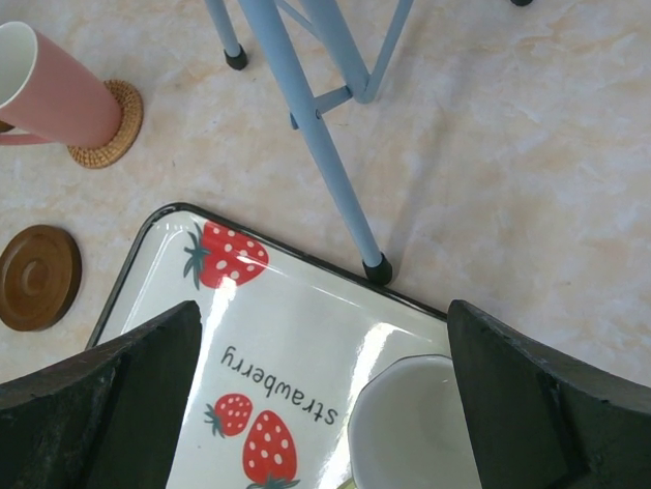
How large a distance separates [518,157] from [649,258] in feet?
0.36

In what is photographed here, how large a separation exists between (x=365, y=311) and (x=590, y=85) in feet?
0.76

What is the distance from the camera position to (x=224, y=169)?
414 mm

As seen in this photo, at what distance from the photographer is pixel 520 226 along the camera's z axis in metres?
0.32

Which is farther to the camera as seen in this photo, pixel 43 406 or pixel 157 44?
pixel 157 44

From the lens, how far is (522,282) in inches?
12.12

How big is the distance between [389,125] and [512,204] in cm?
11.7

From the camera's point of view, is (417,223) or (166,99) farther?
(166,99)

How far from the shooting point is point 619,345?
0.28 meters

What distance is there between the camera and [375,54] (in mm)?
386

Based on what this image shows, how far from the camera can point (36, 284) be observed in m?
0.46

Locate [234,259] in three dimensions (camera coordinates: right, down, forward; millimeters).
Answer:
(-78, 13, 386)

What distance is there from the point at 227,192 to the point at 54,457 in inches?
13.85

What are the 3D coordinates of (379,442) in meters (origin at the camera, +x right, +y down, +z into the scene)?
(0.027, 0.098, 0.220)

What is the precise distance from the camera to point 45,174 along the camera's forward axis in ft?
1.62

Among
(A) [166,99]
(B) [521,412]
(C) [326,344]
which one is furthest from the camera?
(A) [166,99]

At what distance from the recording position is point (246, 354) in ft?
1.20
